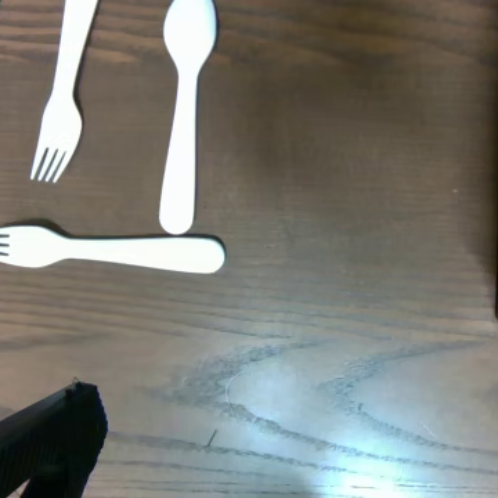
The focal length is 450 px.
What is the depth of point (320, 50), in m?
0.292
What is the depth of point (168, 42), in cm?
29.1
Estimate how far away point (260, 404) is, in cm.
29.9
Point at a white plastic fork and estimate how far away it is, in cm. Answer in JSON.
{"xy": [21, 246], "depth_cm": 29.5}
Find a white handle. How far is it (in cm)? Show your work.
Pixel: (179, 186)
Opposite edges: (175, 234), (184, 72)
Apparent span = sqrt((184 - 175)**2 + (234 - 72)**2) = 162 px
Actual span ~ 10.6 cm
Depth = focal length * actual span / apparent span = 450 * 10.6 / 162 = 29.4 cm
